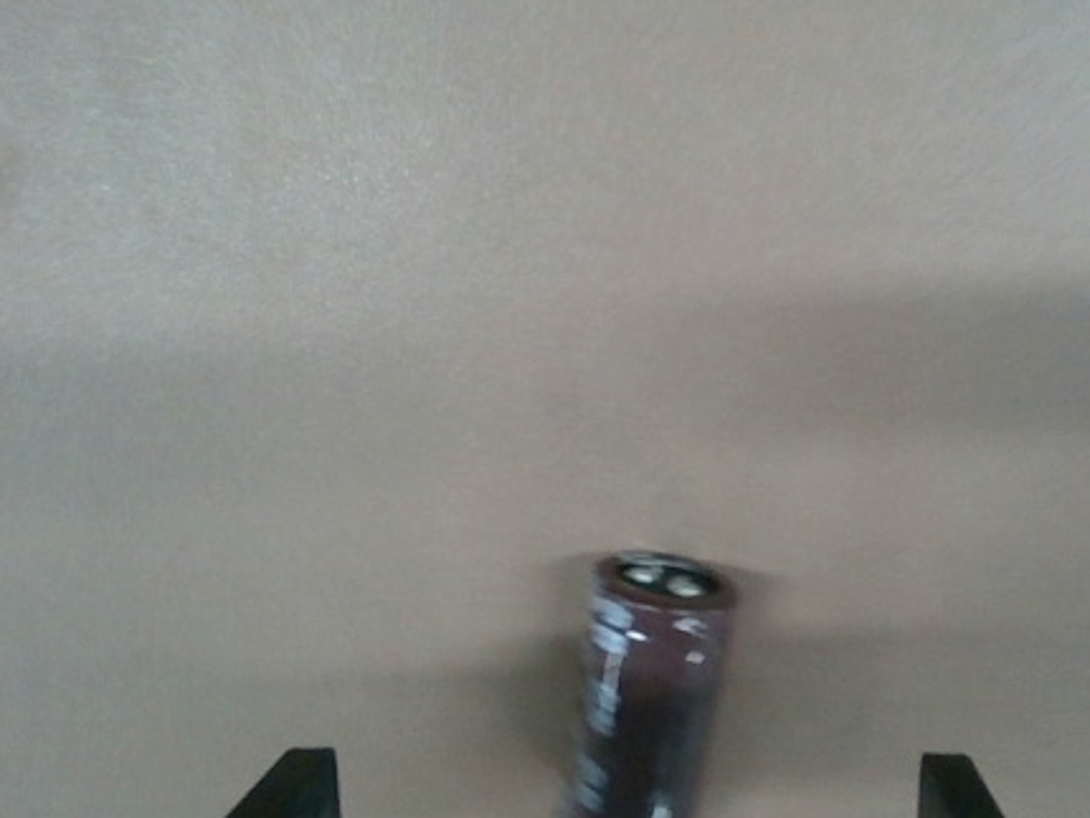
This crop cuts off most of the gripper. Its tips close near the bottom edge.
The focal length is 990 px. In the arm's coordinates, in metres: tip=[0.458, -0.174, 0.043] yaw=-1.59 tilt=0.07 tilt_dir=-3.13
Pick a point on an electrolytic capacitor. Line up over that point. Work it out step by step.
Electrolytic capacitor: at (645, 717)
Going straight down, the gripper lands at: (636, 734)
Gap right in the picture: about 0.002 m
Gap up in the picture: about 0.003 m
Picture right, in the arm's axes = (cos(yaw), sin(yaw)) = (cos(-1.59), sin(-1.59)) = (-0.019, -1.000)
Picture up, in the arm's axes = (-sin(yaw), cos(yaw)) = (1.000, -0.019)
Move = gap right * picture right + gap up * picture up = 0.002 * (-0.019, -1.000) + 0.003 * (1.000, -0.019) = (0.003, -0.002) m
New position = tip + move = (0.458, -0.174) + (0.003, -0.002) = (0.461, -0.176) m
Length of the move = sqrt(0.003^2 + (-0.002)^2) = 0.004 m
Lined up to begin with (within 0.02 m)? 0.004 < 0.02, so yes
